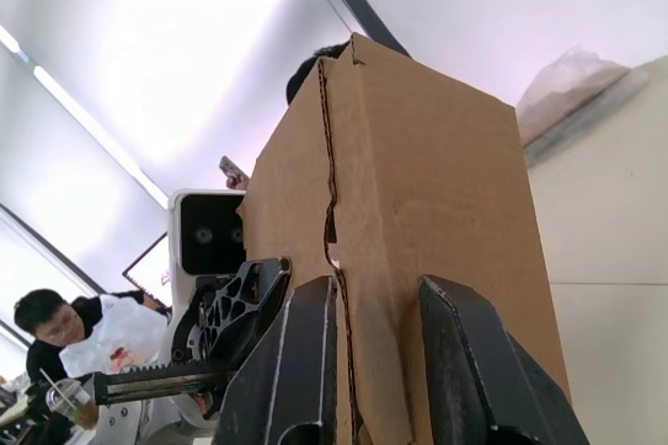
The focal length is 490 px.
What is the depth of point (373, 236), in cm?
10.5
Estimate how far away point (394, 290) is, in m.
0.100
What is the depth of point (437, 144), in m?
0.119
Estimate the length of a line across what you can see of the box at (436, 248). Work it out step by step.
Physical span ≈ 7.3 cm
Opposite edges: (291, 277), (538, 229)
Span in the image = √((538 − 291)² + (277 − 229)²) = 252 px
